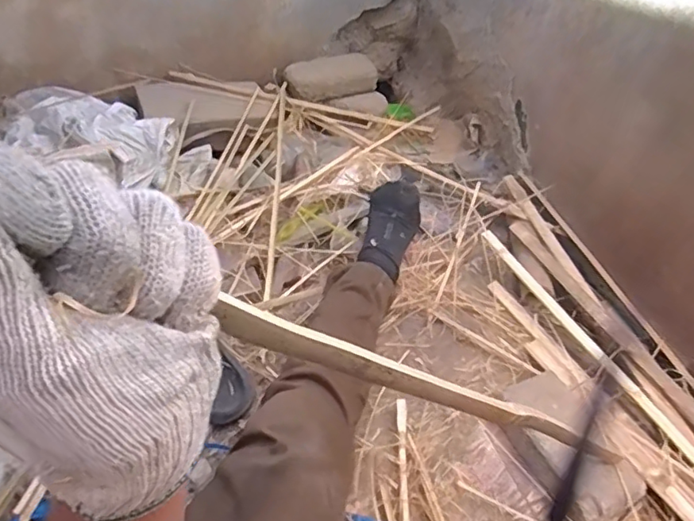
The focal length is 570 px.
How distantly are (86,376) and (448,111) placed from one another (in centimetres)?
132.8

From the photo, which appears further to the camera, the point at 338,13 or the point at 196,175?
the point at 338,13

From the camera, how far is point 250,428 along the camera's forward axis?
621mm

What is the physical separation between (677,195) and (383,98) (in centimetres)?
66.6

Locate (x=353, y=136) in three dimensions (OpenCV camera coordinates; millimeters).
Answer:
(15, -278, 1288)

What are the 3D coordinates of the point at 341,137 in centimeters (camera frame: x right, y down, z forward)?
(-1.1, -27.1, 126.4)

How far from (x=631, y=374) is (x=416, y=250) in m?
0.408

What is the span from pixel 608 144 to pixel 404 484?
2.075 ft

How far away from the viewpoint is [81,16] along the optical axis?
1.121 m

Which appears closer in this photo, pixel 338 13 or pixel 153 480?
pixel 153 480

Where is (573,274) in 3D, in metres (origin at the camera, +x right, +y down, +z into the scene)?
(0.410, 0.025, 1.040)

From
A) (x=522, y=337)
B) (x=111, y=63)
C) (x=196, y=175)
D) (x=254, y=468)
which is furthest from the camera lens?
(x=111, y=63)

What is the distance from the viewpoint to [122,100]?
3.776 feet

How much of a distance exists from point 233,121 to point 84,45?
33.3 cm

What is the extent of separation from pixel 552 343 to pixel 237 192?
2.020ft

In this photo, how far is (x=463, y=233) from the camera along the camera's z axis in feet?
3.485

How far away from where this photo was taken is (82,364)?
178 millimetres

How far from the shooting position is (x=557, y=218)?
1093mm

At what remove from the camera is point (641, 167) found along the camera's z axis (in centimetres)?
89.7

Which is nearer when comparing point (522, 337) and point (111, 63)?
point (522, 337)

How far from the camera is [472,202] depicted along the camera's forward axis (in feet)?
3.502

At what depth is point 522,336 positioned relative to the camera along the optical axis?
99.4cm

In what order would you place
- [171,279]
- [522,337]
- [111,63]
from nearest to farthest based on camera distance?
[171,279] → [522,337] → [111,63]
